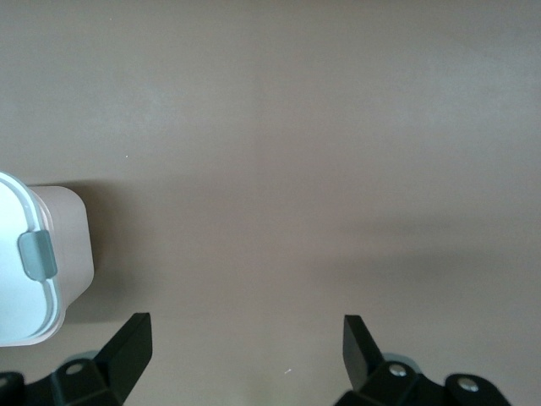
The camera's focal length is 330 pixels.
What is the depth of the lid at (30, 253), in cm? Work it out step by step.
Actual span ≈ 20.8 cm
Endpoints: (30, 191), (30, 343)
Span in the image = 343 - 191 = 152 px
Depth = focal length × actual span / span in the image = 330 × 20.8 / 152 = 45.2 cm
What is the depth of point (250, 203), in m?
0.57
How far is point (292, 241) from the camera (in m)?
0.58
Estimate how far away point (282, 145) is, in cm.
55.2
